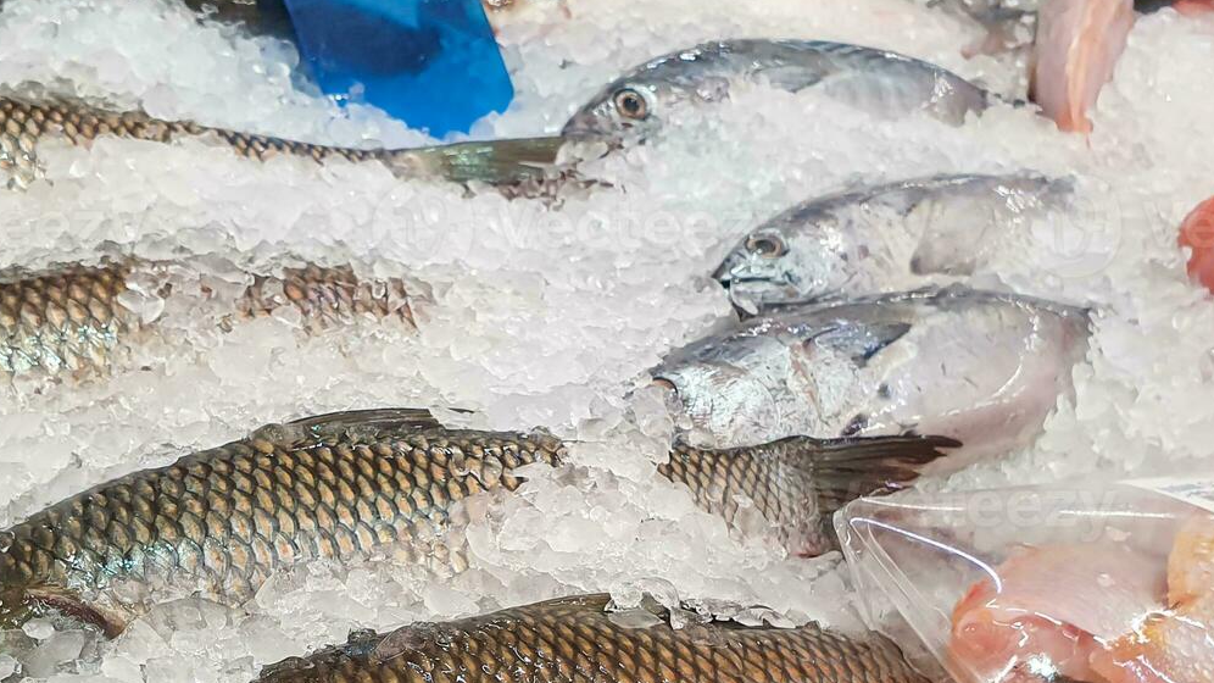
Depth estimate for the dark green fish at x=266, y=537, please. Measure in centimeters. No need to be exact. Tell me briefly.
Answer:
Somewhere near 52 centimetres.
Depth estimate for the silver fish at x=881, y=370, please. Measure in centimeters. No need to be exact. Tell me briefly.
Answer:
Somewhere near 61 centimetres.
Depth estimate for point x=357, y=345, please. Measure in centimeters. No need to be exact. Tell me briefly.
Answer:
Somewhere near 63 centimetres.
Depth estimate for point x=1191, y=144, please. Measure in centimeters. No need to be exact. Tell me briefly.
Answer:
Somewhere near 80 centimetres.
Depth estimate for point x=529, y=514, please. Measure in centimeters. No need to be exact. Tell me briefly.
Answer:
Somewhere near 54 centimetres.
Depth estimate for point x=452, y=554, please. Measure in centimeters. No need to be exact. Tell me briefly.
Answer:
Somewhere near 53 centimetres.
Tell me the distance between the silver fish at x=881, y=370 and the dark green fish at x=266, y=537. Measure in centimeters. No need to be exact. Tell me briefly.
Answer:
Approximately 27 centimetres.
